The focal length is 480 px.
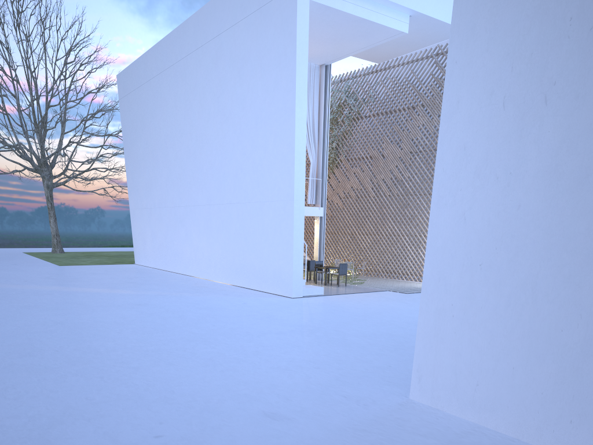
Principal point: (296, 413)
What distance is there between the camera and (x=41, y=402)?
2885mm

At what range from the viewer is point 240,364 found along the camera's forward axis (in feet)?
12.4

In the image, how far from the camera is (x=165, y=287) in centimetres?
841

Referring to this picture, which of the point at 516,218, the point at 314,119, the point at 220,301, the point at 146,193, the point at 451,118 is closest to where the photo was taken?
the point at 516,218

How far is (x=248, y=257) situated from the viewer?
26.9 ft

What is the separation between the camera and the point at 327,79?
28.2ft

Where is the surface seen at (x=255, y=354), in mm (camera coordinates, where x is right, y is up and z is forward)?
(-355, 514, 4090)

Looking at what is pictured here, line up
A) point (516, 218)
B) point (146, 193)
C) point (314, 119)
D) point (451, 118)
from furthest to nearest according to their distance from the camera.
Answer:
point (146, 193) → point (314, 119) → point (451, 118) → point (516, 218)

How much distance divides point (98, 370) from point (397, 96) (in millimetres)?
9133

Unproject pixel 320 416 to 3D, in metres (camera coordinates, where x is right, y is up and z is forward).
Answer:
(0.14, -0.02, 2.76)

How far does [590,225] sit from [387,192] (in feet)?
29.6

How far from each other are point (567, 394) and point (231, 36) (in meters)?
7.97

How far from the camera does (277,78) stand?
663 cm

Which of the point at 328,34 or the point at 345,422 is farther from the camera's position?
the point at 328,34

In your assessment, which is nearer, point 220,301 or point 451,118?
point 451,118

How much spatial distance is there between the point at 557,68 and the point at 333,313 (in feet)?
13.7

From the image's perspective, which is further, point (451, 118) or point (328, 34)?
point (328, 34)

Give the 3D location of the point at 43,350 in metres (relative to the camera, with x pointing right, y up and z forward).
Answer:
(-2.17, 0.55, 4.08)

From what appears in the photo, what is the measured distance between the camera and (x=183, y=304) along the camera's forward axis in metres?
6.60

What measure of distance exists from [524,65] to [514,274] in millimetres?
903

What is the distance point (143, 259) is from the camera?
12.5m

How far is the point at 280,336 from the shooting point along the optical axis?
15.6 feet

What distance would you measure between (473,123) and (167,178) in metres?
9.42
